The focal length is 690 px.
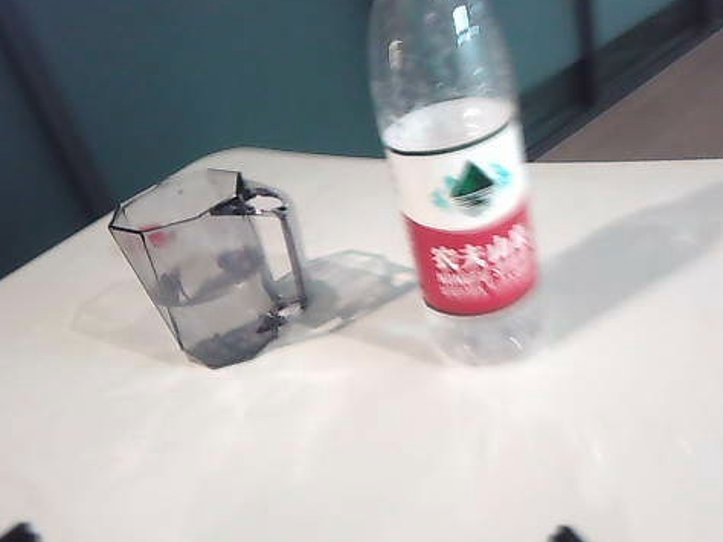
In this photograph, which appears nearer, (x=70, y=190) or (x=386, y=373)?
(x=386, y=373)

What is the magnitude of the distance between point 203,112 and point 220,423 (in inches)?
55.93

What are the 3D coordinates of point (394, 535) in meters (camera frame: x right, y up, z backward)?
(0.014, -0.113, -0.297)

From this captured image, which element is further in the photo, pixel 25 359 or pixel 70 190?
pixel 70 190

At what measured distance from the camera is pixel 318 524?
312 mm

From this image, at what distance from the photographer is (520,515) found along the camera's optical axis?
0.952 ft

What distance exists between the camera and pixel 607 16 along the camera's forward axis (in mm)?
2970

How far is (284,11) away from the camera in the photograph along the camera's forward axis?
5.876ft

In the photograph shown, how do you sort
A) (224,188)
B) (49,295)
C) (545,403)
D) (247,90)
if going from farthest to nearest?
(247,90)
(49,295)
(224,188)
(545,403)

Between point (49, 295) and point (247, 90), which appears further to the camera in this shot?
point (247, 90)

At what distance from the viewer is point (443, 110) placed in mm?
301

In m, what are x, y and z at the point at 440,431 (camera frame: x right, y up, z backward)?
(0.039, -0.080, -0.344)

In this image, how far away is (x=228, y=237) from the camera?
1.281 ft

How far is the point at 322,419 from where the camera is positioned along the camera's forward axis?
0.372 m

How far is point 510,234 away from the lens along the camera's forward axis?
1.096 ft

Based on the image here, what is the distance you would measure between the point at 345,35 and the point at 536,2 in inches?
39.25

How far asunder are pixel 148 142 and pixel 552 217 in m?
1.297

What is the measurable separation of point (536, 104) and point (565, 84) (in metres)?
0.214

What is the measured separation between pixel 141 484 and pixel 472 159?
235mm

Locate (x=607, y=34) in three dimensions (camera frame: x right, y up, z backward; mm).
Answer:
(1057, 1014, -3003)

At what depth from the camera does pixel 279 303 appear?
434 millimetres

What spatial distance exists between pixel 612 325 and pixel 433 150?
154 millimetres

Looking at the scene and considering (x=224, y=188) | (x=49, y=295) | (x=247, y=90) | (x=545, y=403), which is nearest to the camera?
(x=545, y=403)
